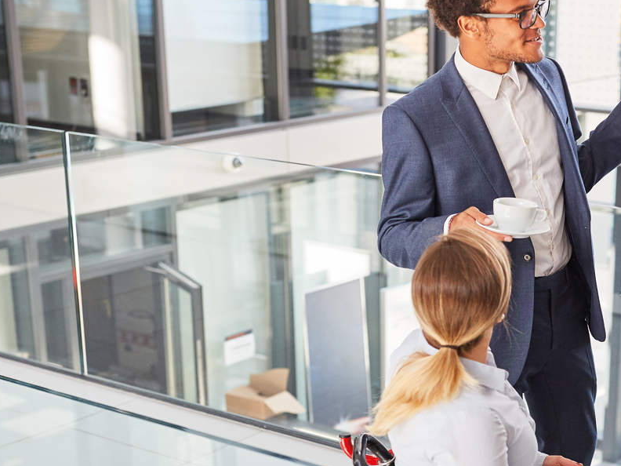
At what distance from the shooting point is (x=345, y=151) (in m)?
7.21

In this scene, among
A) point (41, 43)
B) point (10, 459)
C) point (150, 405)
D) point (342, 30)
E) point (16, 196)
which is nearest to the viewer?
point (10, 459)

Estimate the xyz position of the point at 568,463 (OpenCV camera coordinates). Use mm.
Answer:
(493, 443, 1972)

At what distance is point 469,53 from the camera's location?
7.17 feet

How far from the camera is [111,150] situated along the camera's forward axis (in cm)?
431

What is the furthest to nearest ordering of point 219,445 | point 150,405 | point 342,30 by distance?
point 342,30, point 150,405, point 219,445

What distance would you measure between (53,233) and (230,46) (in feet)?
7.59

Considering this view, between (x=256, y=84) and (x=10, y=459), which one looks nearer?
(x=10, y=459)

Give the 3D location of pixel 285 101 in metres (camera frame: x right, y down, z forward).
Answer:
(-0.15, -0.85, 6.86)

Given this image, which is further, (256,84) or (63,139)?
(256,84)

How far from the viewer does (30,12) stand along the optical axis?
579 cm

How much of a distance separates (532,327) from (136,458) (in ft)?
2.80

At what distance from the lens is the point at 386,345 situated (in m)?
4.22

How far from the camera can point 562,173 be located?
7.36ft

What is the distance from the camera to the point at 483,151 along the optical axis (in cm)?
216

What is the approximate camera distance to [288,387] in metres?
4.76

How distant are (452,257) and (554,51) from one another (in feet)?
20.0

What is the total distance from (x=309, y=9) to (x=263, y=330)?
2.80 m

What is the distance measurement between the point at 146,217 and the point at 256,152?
7.62 ft

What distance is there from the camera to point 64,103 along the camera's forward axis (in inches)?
239

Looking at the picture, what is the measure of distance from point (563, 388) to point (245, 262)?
257 cm

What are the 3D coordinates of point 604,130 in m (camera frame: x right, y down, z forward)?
(0.67, -0.23, 2.33)

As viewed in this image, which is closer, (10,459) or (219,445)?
(219,445)
